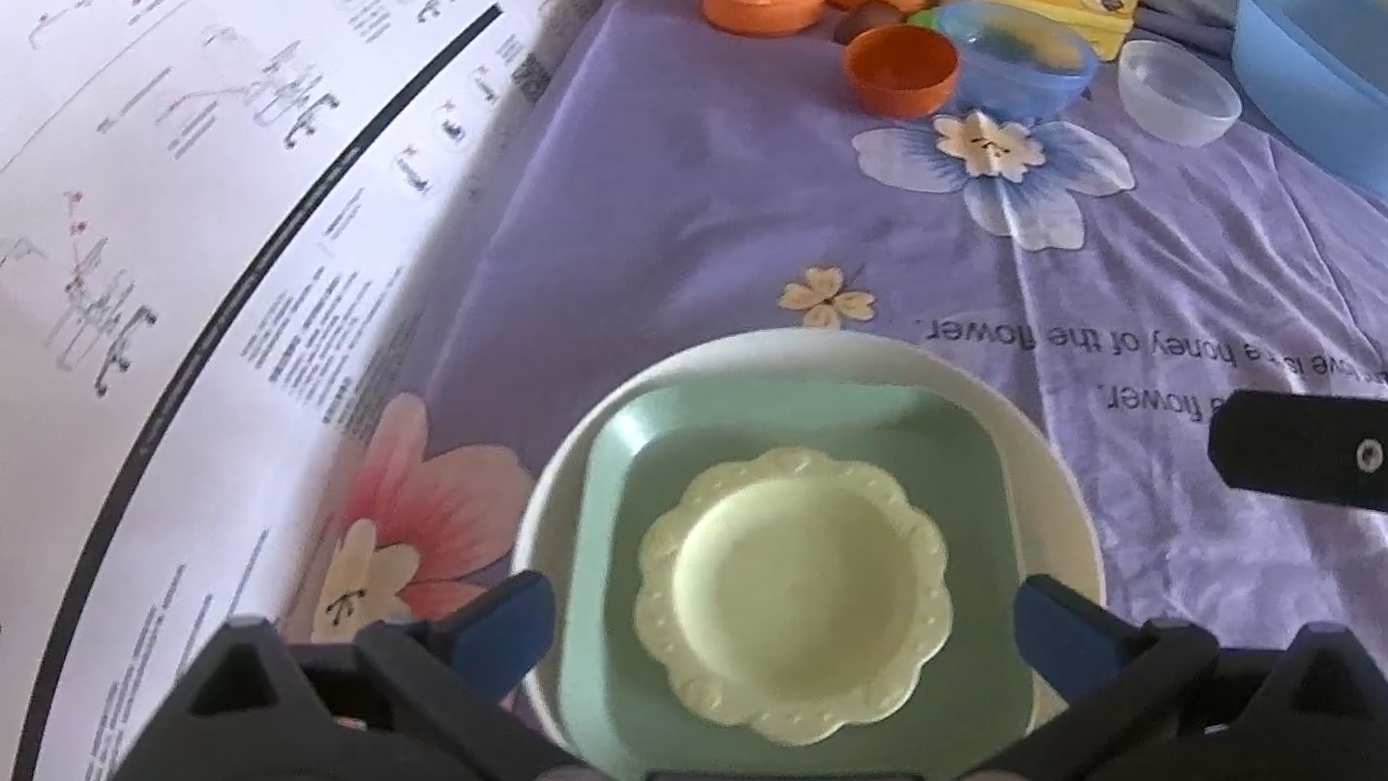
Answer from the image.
Question: narrower than 2 inches, the pale yellow scalloped plate at (793,606)?
A. No
B. Yes
Answer: A

Question: Distance of the green square plate at (620,715) from the lens?
A. 7.9 inches
B. 14.3 inches
Answer: A

Question: Give the depth of the pale yellow scalloped plate at (793,606) relative to the camera.
A. 8.7 inches
B. 3.1 inches
C. 6.2 inches
D. 4.4 inches
Answer: A

